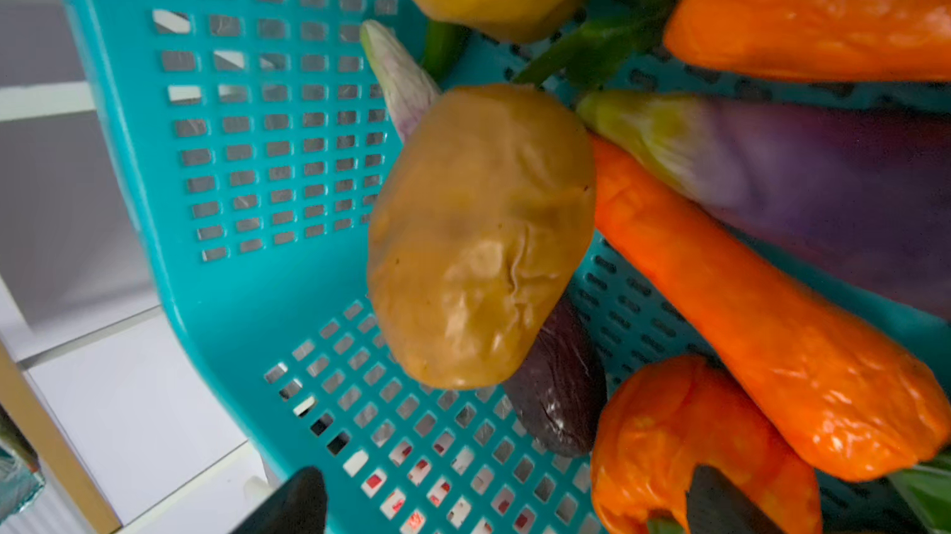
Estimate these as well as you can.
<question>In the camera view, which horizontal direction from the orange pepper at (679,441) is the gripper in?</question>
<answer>left</answer>
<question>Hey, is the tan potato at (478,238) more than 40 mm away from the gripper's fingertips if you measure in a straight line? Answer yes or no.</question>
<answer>Yes</answer>
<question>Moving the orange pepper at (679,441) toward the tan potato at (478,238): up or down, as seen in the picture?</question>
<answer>up</answer>
